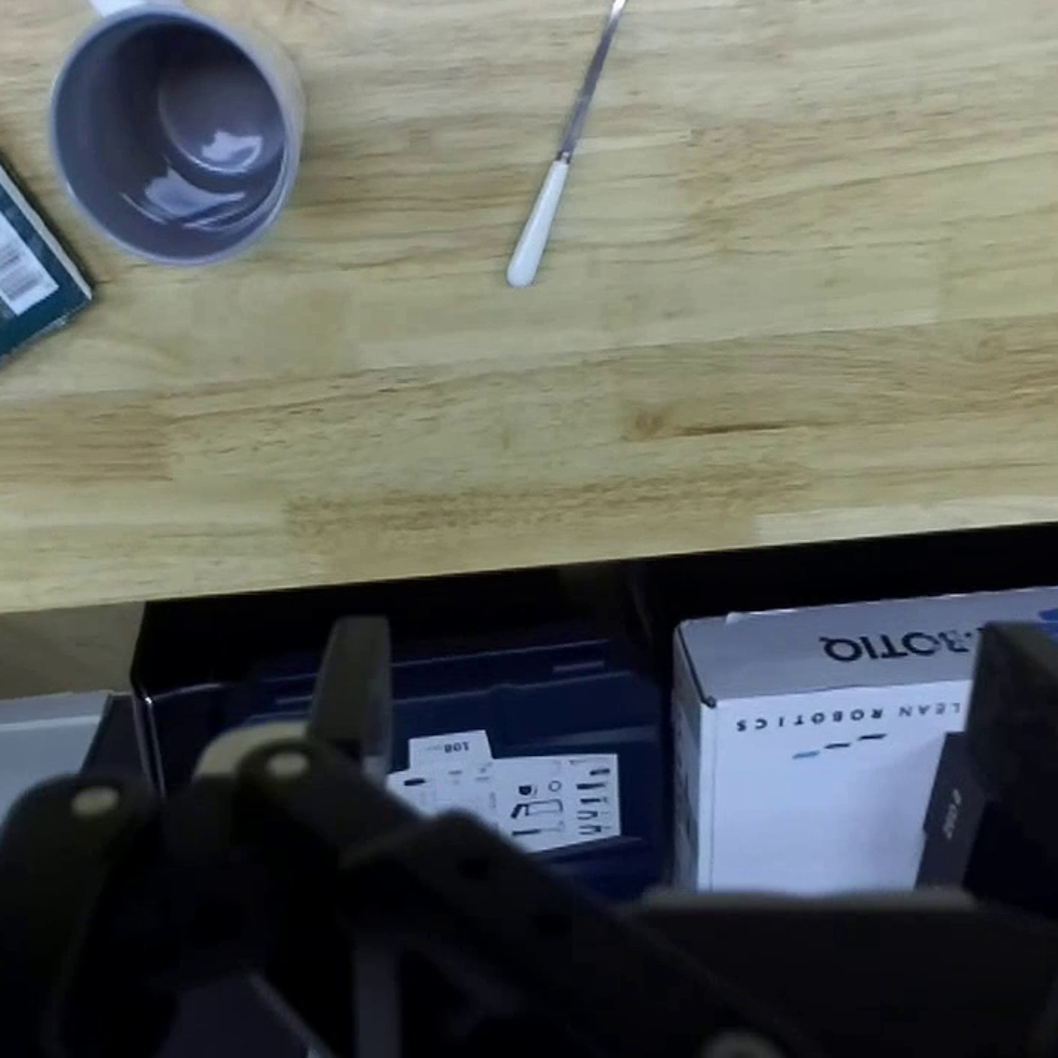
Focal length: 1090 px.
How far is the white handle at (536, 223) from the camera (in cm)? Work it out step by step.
True size ≈ 6.1 cm
Endpoints: (516, 286), (559, 158)
Apparent size = √((559 - 516)² + (286 - 158)²) = 135 px
Depth = focal length × true size / apparent size = 1090 × 6.1 / 135 = 49.3 cm
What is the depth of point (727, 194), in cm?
51.4
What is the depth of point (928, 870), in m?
0.90
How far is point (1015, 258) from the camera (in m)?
0.54
